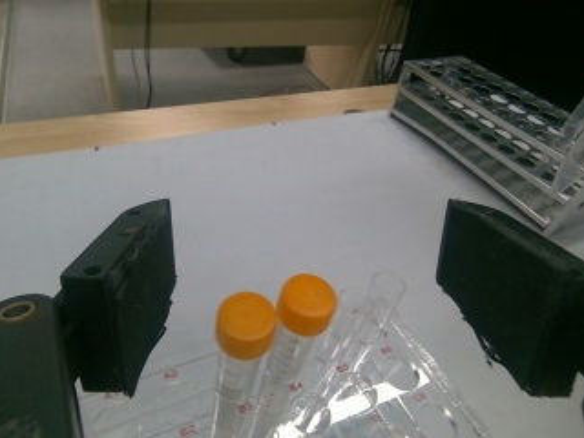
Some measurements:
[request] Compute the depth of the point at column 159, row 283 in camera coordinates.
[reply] 0.085 meters
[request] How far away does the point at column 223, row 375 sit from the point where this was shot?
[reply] 0.148 meters
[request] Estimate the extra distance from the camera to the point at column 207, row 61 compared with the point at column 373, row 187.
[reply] 1.853 meters
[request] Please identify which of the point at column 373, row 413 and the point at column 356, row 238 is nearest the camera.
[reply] The point at column 373, row 413
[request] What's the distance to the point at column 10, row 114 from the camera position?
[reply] 1.577 meters
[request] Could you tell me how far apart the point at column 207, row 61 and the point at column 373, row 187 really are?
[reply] 2.132 meters
